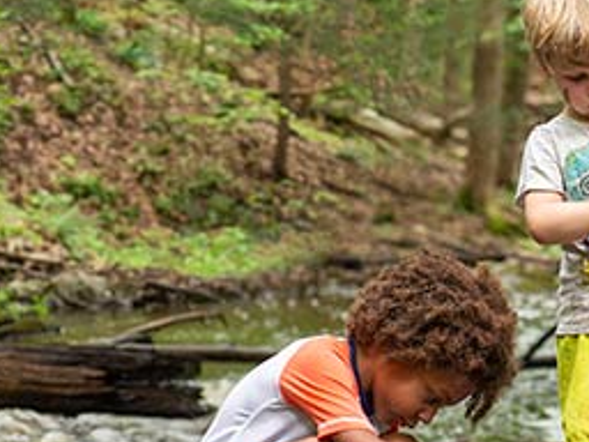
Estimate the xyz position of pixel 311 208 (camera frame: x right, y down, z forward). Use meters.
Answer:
(0.22, -0.16, 18.20)

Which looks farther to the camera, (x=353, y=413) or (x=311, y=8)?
(x=311, y=8)

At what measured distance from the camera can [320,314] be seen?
1209cm

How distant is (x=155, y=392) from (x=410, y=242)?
10.6m

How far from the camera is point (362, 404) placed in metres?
3.29

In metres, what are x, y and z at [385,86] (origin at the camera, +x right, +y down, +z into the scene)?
(1.29, -1.91, 20.16)

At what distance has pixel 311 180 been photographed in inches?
758

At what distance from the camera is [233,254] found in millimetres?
15617

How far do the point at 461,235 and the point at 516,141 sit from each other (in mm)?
5678

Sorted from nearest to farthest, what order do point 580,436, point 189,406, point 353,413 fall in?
1. point 353,413
2. point 580,436
3. point 189,406

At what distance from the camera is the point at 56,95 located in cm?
1824

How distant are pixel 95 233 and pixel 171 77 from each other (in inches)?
214

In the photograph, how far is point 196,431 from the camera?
23.7 feet

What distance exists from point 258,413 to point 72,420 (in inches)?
159

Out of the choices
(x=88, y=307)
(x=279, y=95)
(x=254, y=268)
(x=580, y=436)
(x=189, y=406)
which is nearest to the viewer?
(x=580, y=436)

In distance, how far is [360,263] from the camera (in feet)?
50.8

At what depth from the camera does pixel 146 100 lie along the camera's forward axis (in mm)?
19237

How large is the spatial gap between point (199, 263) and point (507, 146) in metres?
9.32

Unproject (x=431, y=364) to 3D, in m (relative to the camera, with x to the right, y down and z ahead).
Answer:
(0.31, 0.32, 3.17)

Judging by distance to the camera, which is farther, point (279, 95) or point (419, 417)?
point (279, 95)

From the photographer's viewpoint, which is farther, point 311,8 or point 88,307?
point 311,8

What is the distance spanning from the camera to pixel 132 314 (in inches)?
464

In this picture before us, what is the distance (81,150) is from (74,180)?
1.25 m
